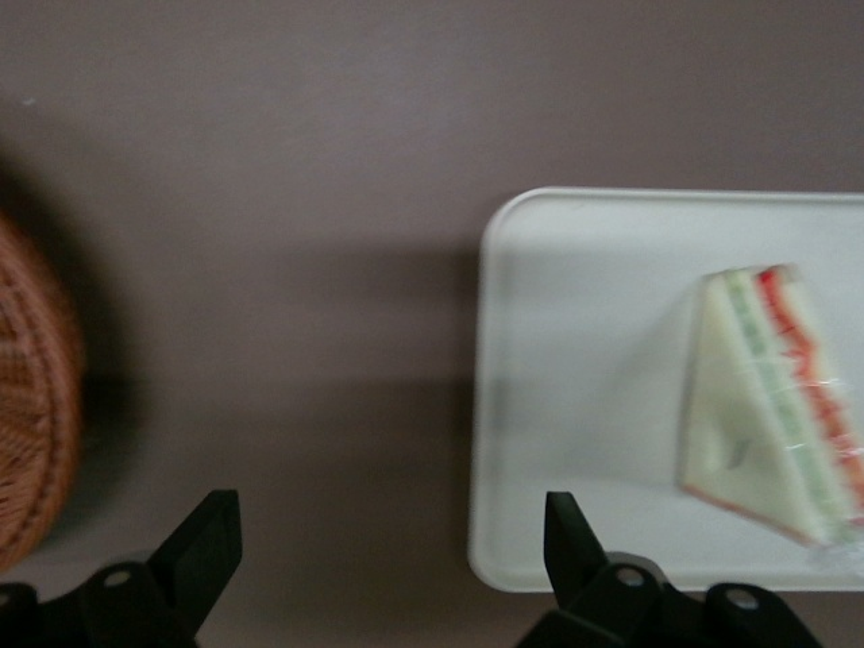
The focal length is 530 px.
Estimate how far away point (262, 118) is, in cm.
27.8
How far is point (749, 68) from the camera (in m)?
0.276
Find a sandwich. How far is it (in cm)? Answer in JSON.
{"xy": [770, 407], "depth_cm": 26.2}
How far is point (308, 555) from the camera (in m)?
0.357
